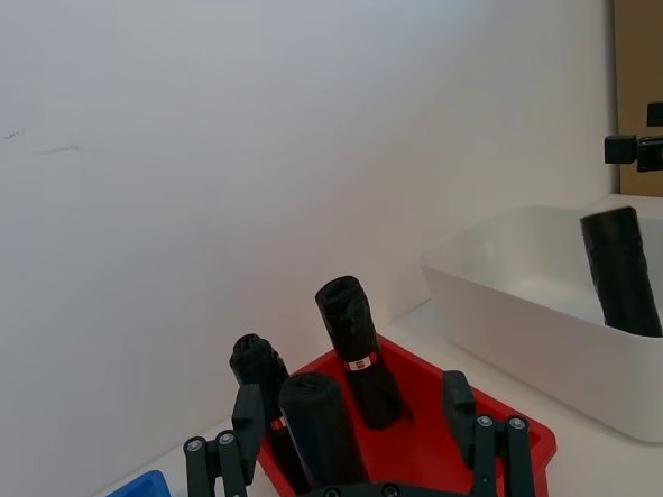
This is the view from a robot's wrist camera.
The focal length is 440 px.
Of the surface at [37, 390] and the surface at [302, 428], the shallower in depth is the surface at [302, 428].
The 3D distance between the surface at [37, 390] and the surface at [302, 428] comes to 320 mm.
The surface at [522, 177] has a depth from the camera of 714 mm.
The depth of the surface at [617, 340] is 323 mm.
From the lens, the surface at [258, 2] is about 473 mm away.
